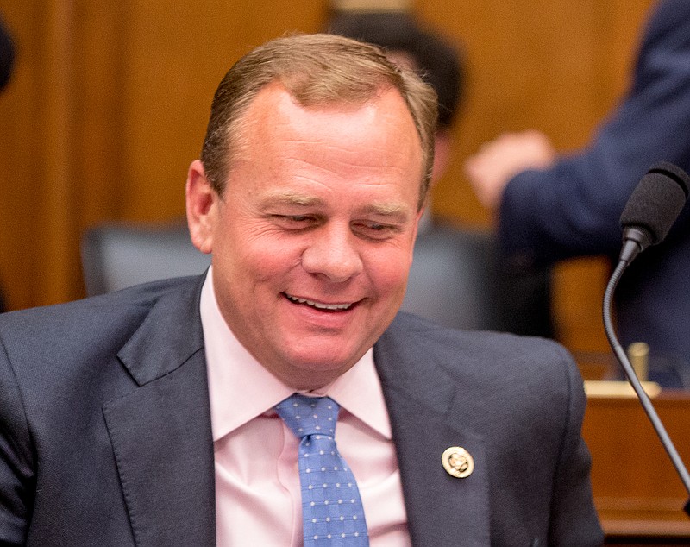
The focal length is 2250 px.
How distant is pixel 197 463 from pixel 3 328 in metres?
0.34

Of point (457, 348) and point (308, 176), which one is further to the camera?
point (457, 348)

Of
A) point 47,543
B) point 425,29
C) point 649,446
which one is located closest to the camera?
point 47,543

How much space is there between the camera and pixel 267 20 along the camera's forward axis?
7684mm

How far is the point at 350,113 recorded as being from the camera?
3.16 metres

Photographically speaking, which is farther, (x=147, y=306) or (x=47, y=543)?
(x=147, y=306)

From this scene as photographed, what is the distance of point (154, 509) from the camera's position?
10.1 ft

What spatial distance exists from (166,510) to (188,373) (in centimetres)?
30

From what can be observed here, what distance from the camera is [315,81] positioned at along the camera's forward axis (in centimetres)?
316

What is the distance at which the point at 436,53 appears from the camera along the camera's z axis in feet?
21.9

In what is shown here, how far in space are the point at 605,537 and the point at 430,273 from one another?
1.13 m

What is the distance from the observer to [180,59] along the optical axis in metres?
7.64

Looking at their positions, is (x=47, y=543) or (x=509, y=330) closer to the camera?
(x=47, y=543)

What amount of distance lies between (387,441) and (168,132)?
429 centimetres

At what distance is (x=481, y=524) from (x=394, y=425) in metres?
0.23

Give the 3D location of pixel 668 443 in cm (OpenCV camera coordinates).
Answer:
(40, 21, 281)

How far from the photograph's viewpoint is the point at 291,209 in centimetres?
311

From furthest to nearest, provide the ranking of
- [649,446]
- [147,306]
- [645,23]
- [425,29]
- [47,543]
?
[425,29] → [645,23] → [649,446] → [147,306] → [47,543]

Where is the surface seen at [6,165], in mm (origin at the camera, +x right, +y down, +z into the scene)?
(-1118, -358, 7441)

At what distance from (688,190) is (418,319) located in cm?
106

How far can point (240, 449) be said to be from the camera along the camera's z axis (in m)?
3.34

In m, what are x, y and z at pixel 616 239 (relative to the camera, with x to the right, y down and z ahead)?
(0.62, -0.08, 5.18)

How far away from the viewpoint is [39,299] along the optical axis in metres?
7.63
